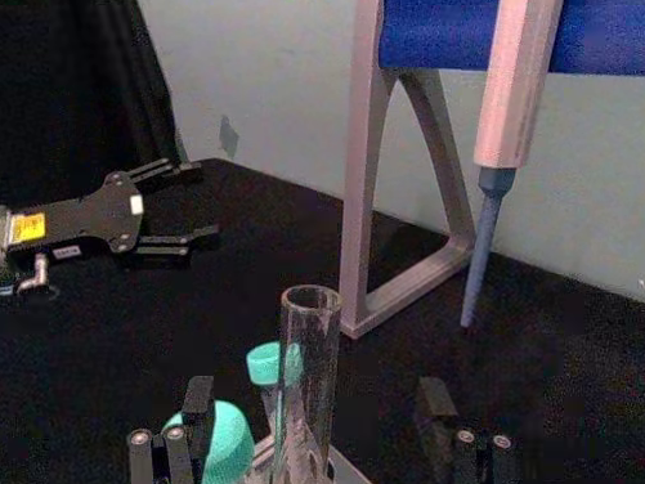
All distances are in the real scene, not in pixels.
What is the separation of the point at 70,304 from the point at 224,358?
21.5 cm

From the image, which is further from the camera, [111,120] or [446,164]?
[111,120]

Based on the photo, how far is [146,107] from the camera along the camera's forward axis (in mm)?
935

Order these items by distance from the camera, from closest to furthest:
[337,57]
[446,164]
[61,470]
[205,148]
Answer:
[61,470], [446,164], [337,57], [205,148]

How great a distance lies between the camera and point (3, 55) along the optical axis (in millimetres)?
805

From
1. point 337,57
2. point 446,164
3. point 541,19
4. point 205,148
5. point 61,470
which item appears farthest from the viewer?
point 205,148

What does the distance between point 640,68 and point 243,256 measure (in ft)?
1.350

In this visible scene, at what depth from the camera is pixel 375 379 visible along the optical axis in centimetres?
37.1

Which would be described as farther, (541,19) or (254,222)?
(254,222)

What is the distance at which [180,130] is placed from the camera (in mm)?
984

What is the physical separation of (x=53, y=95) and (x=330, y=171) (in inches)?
21.97

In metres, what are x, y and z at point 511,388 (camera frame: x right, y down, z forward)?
(0.126, 0.097, 0.346)

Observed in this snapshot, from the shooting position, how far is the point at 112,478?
31.8cm

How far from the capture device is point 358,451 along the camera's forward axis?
0.318m

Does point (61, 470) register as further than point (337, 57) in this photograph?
No

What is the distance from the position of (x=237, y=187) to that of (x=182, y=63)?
273mm

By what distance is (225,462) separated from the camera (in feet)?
0.576

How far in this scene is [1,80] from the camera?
81.2cm

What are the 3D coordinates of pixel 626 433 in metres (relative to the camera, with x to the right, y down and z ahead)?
(0.176, 0.111, 0.305)

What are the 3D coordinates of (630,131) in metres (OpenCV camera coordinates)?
(0.214, -0.077, 0.363)

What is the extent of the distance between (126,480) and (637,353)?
1.144 feet

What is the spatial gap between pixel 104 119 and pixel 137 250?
2.293 ft

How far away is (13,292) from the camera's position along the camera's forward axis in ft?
1.279
